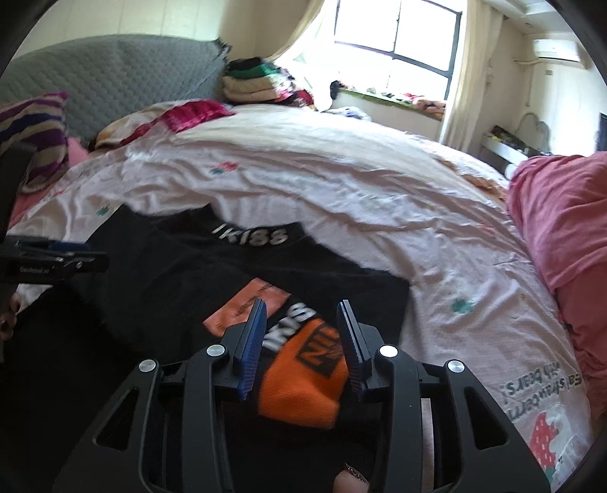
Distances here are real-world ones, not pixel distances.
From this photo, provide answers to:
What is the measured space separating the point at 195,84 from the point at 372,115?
1.94 m

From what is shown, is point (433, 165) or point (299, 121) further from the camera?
point (299, 121)

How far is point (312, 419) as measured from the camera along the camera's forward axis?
0.12 m

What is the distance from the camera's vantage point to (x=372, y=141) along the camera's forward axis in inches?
34.20

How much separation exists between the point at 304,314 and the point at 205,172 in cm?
37.9

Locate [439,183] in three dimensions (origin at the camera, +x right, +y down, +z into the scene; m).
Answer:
(0.393, -0.185, 0.563)

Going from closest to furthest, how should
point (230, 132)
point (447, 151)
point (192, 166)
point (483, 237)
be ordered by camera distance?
point (483, 237)
point (192, 166)
point (230, 132)
point (447, 151)

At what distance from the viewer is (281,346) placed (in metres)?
0.16

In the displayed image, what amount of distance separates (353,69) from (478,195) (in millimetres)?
2877

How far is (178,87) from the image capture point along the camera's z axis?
999 millimetres

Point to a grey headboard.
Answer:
[113,72]

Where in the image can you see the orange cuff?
[307, 383]

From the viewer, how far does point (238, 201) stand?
357 millimetres

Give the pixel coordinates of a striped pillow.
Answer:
(34, 125)

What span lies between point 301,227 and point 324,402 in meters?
0.21

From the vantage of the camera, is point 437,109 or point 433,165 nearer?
point 433,165

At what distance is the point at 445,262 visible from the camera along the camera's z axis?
0.928ft

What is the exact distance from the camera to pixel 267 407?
12.3 cm

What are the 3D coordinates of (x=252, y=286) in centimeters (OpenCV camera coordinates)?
(-4.6, 3.5, 21.1)

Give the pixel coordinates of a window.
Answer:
(394, 34)

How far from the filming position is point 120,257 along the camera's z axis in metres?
0.20
